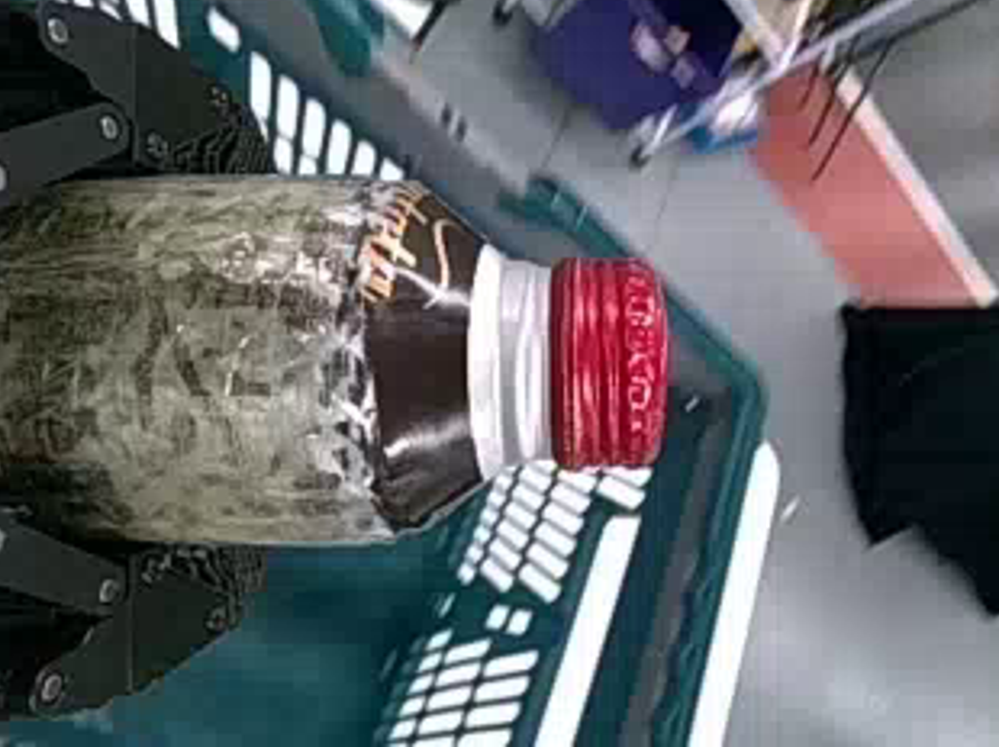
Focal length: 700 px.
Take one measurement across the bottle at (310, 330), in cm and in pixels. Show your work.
Actual span ≈ 6.9 cm
Endpoints: (310, 181), (310, 542)
Span in the image = 542 − 181 = 361 px
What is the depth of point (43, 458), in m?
0.124
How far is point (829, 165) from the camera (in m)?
2.748
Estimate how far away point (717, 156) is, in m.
2.327
